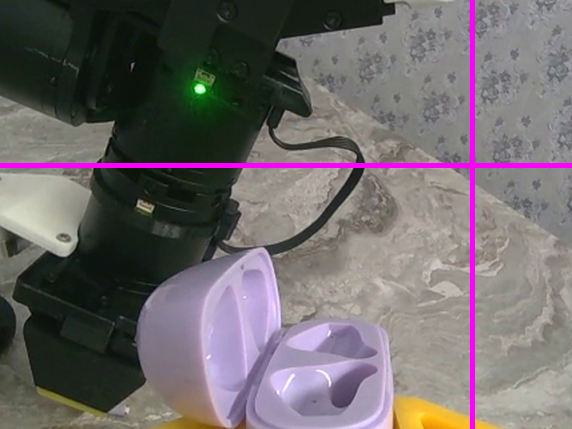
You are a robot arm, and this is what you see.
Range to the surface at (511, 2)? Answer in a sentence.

The camera is 64 cm from the surface at (511, 2).

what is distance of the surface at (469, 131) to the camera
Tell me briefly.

About 72 cm from the camera.

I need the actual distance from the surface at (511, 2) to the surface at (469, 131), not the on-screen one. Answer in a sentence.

It's about 17 cm.

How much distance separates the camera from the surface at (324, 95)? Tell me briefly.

About 72 cm from the camera.

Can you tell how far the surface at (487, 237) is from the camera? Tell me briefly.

Depth: 57 cm.

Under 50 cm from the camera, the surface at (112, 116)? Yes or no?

Yes

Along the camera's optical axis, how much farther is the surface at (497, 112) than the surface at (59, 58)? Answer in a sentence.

It's 50 cm deeper.

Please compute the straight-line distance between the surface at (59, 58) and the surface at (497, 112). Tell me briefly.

approx 62 cm

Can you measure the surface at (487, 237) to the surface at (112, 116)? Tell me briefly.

Around 46 cm.

